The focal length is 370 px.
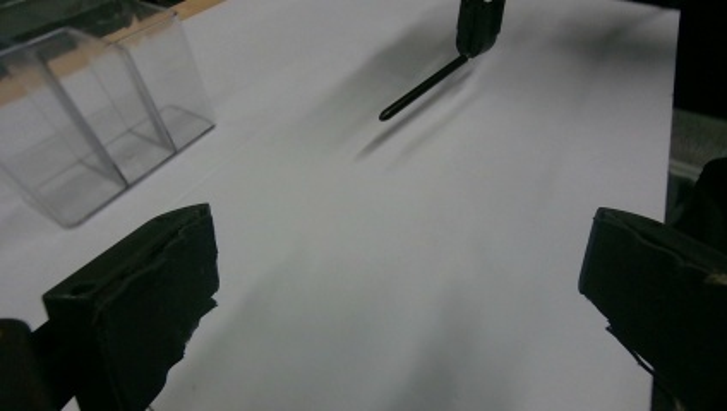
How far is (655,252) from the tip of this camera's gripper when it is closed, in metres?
0.063

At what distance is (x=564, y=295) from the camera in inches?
7.73

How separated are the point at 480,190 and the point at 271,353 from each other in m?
0.163

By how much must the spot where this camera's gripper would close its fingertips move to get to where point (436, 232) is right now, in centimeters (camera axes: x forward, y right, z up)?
(11.2, 3.4, -0.8)

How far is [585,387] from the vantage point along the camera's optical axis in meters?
0.166

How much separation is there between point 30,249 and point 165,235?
0.222 meters

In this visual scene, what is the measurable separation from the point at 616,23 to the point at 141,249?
51.3 centimetres

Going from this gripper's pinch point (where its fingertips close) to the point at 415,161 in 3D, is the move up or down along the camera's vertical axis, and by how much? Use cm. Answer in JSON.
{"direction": "up", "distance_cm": 3.9}

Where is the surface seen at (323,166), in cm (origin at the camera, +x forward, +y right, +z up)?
(26.6, -2.9, 2.8)

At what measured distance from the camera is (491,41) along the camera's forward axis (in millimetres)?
296

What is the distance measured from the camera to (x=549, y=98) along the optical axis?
0.318 metres

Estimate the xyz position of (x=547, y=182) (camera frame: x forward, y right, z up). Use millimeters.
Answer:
(253, 126, 16)

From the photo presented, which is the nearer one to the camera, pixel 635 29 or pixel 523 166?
pixel 523 166

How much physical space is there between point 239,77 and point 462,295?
0.284 meters

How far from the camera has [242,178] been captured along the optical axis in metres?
0.259

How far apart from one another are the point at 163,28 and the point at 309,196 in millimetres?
138

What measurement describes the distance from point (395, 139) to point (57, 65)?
0.677 feet

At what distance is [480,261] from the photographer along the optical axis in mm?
212

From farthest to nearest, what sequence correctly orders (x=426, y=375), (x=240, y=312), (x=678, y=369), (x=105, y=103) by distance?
1. (x=105, y=103)
2. (x=240, y=312)
3. (x=426, y=375)
4. (x=678, y=369)

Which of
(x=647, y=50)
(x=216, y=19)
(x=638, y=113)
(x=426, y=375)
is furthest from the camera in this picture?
(x=216, y=19)

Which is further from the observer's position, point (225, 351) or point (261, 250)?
point (261, 250)

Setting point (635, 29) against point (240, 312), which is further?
point (635, 29)

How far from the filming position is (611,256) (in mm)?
80

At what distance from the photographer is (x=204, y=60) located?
374 mm

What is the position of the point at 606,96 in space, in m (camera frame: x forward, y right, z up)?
(0.318, 0.209, 0.094)

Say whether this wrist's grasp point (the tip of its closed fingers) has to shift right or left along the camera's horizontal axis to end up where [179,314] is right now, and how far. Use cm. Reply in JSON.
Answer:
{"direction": "left", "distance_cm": 4.6}

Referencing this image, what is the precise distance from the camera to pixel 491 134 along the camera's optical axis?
0.288 meters
